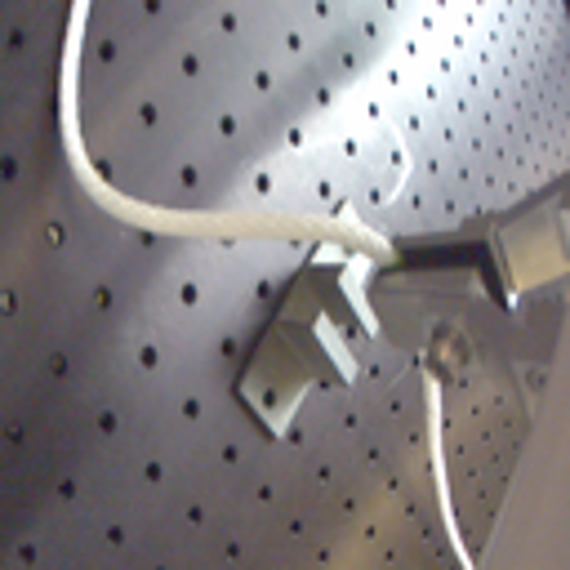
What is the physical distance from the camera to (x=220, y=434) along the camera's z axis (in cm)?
19.6

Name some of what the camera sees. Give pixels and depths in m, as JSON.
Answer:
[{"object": "fixture", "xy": [313, 340], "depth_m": 0.194}]

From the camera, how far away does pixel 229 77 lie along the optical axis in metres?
0.192

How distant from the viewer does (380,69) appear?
0.244m

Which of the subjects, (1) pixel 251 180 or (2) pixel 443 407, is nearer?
(1) pixel 251 180

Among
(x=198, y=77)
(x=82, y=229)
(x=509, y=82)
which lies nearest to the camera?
(x=82, y=229)

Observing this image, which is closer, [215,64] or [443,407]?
[215,64]

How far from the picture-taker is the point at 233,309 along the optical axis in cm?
19.8

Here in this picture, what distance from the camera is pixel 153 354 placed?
0.181m

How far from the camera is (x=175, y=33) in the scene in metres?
0.176

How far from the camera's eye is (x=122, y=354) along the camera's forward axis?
170 mm

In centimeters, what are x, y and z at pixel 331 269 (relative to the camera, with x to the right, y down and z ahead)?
(1.8, -0.6, 20.3)

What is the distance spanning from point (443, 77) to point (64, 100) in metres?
0.228

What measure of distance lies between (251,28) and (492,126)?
203 mm

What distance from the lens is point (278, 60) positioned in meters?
0.206

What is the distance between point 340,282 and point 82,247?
0.104 m

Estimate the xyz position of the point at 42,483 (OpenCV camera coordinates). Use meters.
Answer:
(-0.092, 0.054, 0.152)

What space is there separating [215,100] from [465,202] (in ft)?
0.599
